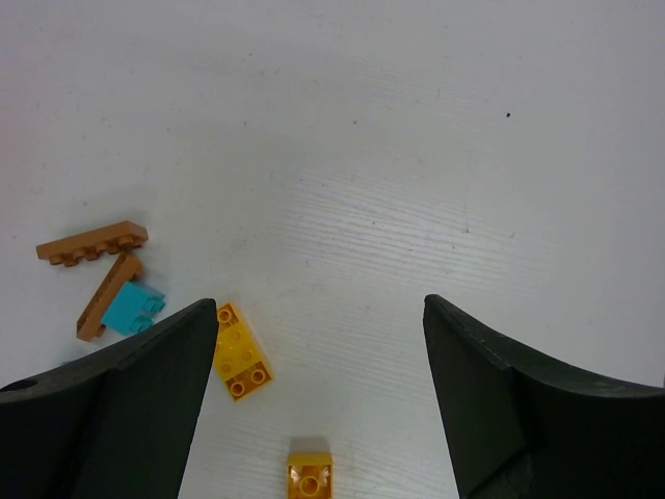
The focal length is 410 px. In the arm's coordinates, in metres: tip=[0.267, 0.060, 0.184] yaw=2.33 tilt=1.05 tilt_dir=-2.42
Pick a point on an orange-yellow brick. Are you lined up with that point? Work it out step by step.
Orange-yellow brick: at (308, 470)
Where the gripper would land if lowered vertically: (317, 316)
Gap right in the picture ≈ -0.006 m
Gap up in the picture ≈ -0.104 m
Picture right, in the arm's axes = (cos(yaw), sin(yaw)) = (cos(2.33), sin(2.33)) = (-0.688, 0.725)
Picture up, in the arm's axes = (-sin(yaw), cos(yaw)) = (-0.725, -0.688)
Move = gap right · picture right + gap up · picture up = -0.006 · (-0.688, 0.725) + (-0.104) · (-0.725, -0.688) = (0.080, 0.067) m
Goal = tip + move = (0.267, 0.060) + (0.080, 0.067) = (0.347, 0.127) m
Length of the move = √(0.080² + 0.067²) = 0.104 m
Lined up (within 0.02 m)? 0.104 ≥ 0.02, so no
